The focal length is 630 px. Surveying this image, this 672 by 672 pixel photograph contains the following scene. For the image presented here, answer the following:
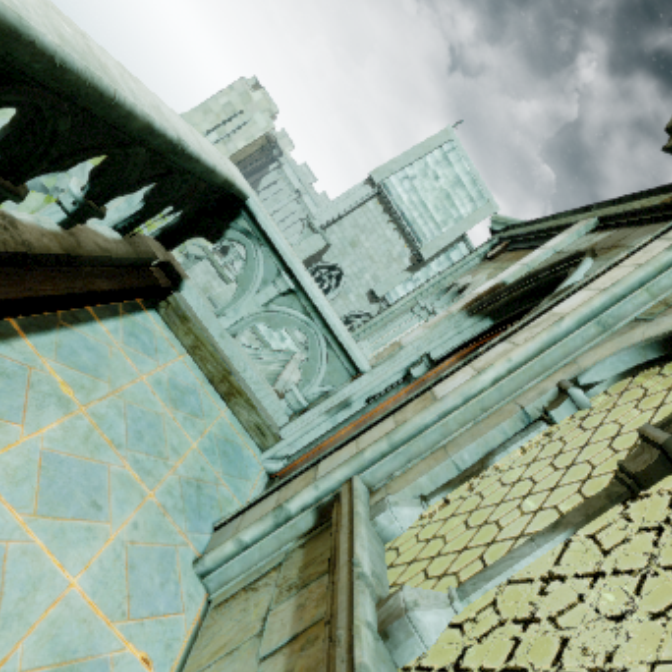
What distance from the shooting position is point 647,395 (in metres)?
2.81

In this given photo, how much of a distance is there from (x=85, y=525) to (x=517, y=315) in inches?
147

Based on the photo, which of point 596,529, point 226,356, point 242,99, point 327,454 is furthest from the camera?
point 242,99

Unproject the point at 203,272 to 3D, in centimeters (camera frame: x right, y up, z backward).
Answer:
(-690, 338, -3586)

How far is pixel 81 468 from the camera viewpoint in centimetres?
332

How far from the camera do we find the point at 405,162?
34707 millimetres

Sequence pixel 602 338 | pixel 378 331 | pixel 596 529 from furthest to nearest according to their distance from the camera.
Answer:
pixel 378 331, pixel 602 338, pixel 596 529

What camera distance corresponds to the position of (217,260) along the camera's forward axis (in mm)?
35801

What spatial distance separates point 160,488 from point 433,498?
173 cm

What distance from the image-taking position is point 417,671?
1985 millimetres

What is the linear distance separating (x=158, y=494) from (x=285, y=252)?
9.25 ft

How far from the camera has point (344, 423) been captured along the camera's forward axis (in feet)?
19.0

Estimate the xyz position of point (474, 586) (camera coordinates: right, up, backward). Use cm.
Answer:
(49, -87, -210)

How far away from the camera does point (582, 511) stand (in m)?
2.08

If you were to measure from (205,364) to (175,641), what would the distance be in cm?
317

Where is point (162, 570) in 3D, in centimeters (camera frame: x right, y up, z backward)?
(-86, -121, -334)

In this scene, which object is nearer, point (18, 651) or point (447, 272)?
point (18, 651)

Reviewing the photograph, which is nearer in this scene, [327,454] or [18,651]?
[18,651]

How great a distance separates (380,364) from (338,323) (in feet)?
1.82

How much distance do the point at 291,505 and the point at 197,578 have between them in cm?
65

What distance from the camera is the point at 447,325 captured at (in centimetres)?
591

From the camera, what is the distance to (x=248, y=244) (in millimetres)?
6148
